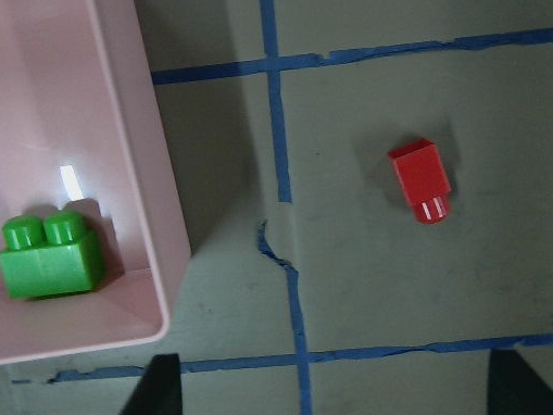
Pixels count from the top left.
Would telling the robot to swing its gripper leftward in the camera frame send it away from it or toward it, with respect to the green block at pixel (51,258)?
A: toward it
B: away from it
A: toward it
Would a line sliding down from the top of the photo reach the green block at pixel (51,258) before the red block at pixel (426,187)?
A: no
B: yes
A: no
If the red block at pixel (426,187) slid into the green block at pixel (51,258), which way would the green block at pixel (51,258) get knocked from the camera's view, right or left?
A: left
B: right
A: left
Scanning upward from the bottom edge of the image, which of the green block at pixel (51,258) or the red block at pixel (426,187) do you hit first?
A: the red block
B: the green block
B: the green block
